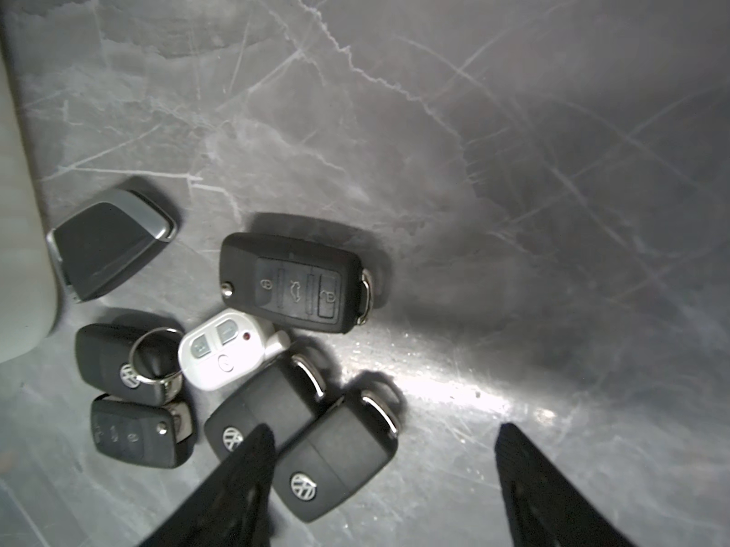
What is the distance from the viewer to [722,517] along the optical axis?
4.25 inches

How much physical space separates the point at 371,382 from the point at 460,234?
7.3 centimetres

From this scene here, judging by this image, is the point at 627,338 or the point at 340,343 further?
the point at 340,343

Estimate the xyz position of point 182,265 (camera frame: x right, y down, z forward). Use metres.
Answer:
(-0.097, -0.004, 0.164)

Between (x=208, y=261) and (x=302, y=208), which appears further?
(x=208, y=261)

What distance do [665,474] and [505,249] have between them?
0.096 meters

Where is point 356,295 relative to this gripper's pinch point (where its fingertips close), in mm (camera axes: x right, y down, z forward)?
(-6, -41, 29)

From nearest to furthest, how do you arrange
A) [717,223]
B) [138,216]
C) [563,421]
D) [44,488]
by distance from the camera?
1. [717,223]
2. [563,421]
3. [138,216]
4. [44,488]

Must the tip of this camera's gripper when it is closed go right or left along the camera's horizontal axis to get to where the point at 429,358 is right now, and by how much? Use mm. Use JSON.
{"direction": "right", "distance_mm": 25}

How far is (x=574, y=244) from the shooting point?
0.354 feet

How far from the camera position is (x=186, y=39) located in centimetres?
14.1

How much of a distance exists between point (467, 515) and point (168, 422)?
154 millimetres

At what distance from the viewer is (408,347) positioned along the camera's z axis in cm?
13.3

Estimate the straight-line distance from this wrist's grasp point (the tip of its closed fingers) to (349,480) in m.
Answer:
0.052

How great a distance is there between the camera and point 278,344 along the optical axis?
145mm

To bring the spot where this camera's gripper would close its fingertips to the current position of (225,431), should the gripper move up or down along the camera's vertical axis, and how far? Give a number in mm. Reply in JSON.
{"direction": "down", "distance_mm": 24}

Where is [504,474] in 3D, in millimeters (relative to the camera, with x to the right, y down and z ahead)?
(40, 53, 87)

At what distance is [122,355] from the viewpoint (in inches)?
6.52

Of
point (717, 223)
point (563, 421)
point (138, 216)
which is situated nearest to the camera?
point (717, 223)

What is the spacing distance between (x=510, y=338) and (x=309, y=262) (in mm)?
84

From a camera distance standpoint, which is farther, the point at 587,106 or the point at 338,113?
the point at 338,113

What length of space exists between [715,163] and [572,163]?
0.040 metres

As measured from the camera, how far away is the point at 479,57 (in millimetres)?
108

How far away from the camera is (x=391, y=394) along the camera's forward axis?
0.139 m

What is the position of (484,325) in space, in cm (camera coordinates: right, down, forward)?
(4.8, 1.9, 12.2)

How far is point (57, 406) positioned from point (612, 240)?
1.087 ft

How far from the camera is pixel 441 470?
137 millimetres
